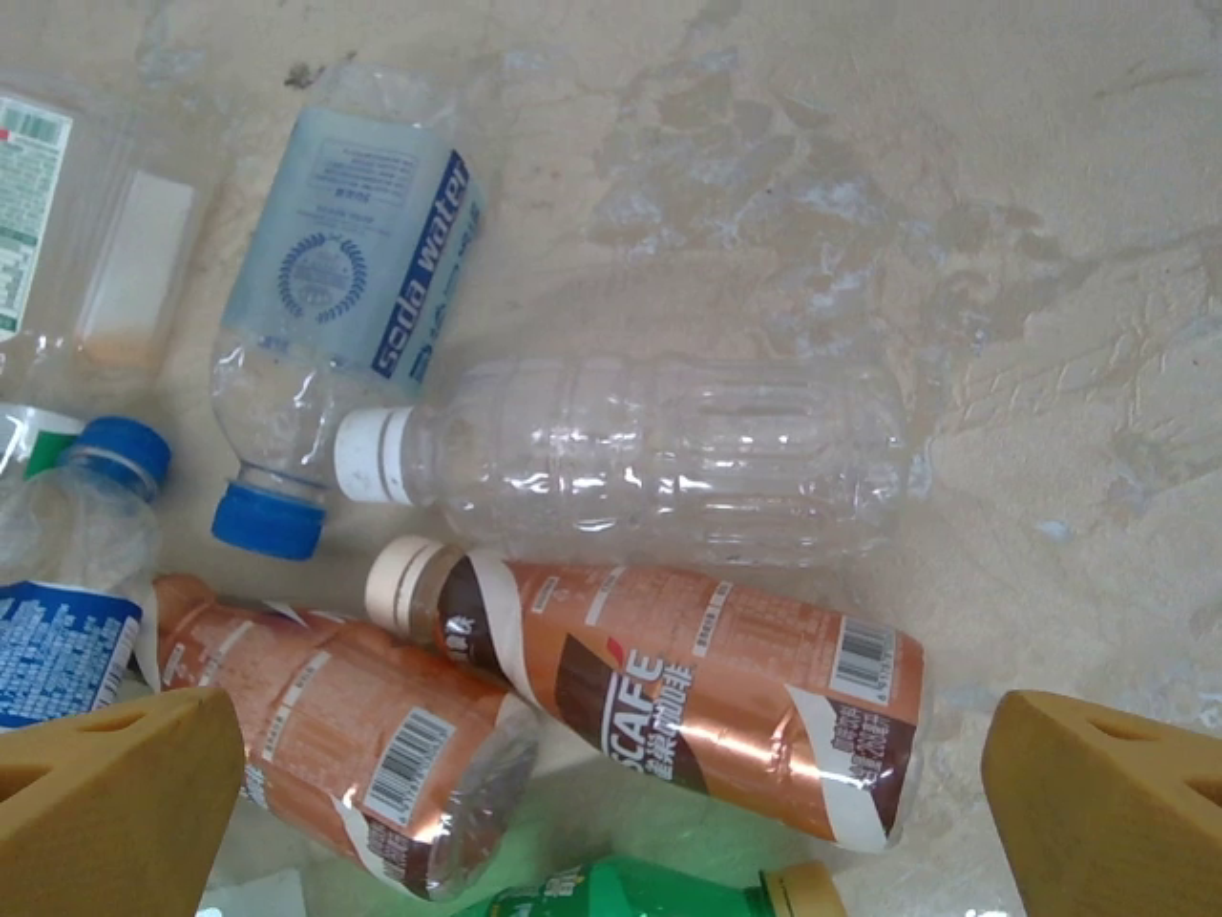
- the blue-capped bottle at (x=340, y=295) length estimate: 16.1 cm
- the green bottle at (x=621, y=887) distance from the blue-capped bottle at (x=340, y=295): 18.7 cm
